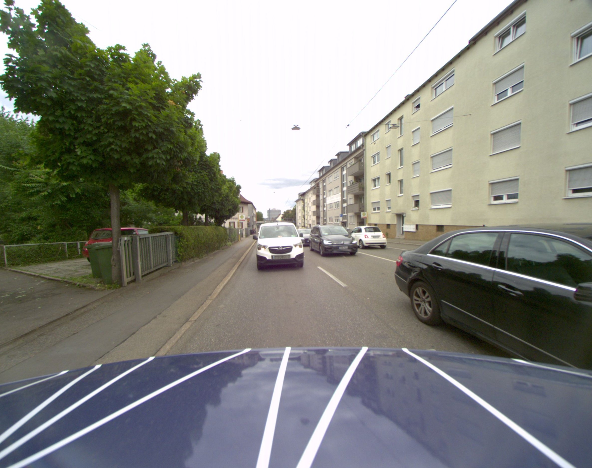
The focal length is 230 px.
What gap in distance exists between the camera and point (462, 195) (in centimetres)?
1596

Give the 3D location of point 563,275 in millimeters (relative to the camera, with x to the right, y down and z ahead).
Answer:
(2098, 325, 1861)

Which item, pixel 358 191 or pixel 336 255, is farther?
pixel 358 191

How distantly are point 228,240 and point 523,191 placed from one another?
19978 millimetres

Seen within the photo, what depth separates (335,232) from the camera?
43.3ft

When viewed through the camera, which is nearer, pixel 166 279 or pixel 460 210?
pixel 166 279

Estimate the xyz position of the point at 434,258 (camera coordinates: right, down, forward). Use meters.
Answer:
(2.28, 0.41, 3.82)

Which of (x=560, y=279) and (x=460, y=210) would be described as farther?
(x=460, y=210)

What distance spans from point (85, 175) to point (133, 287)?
2799 mm

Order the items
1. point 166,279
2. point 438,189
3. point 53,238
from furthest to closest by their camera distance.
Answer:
point 438,189
point 53,238
point 166,279

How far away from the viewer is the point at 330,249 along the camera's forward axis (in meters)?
11.1

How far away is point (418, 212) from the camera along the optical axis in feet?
67.3

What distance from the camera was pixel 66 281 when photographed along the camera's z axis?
6765 mm

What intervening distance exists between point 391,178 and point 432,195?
6212mm

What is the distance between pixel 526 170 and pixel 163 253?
1746cm

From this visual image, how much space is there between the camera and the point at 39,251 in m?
10.9

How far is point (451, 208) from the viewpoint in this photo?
16880mm

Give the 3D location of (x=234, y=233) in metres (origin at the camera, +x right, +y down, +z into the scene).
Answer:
(-6.61, -0.03, 24.06)

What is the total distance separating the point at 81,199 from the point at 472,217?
79.7 ft

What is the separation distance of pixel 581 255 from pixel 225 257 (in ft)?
41.0

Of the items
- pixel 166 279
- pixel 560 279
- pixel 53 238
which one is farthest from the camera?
pixel 53 238

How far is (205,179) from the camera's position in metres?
8.82

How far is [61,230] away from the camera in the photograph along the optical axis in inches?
505
